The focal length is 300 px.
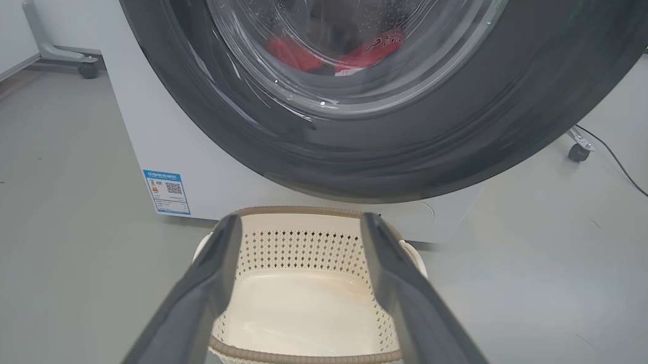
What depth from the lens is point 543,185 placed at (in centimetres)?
87.5

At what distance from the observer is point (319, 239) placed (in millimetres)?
484

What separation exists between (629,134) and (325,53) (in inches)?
56.91

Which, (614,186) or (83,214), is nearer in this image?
(83,214)

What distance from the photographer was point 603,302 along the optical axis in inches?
24.21

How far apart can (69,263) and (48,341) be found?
108mm

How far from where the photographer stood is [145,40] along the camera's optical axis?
0.317 metres

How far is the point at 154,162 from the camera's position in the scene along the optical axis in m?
0.468

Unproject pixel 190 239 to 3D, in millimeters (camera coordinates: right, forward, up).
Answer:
(-225, 491, -96)

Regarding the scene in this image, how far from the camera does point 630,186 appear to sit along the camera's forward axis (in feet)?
3.265

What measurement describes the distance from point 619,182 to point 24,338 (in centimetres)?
147.6

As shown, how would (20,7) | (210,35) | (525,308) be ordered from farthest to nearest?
(20,7), (525,308), (210,35)

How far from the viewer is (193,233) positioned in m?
0.502

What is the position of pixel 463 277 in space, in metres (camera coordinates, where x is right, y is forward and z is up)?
(0.253, 0.569, -0.175)

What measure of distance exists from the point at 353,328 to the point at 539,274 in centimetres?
43.5

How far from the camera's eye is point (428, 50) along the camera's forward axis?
1.196 feet

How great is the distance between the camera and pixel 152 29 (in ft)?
1.029

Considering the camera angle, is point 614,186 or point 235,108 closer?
point 235,108

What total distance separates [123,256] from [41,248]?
0.116 meters

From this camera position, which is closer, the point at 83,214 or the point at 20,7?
the point at 83,214

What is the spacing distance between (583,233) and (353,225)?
0.663m

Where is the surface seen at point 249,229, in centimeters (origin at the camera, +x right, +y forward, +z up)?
(-11.3, 45.3, -7.2)

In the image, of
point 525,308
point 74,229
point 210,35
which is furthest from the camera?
point 525,308
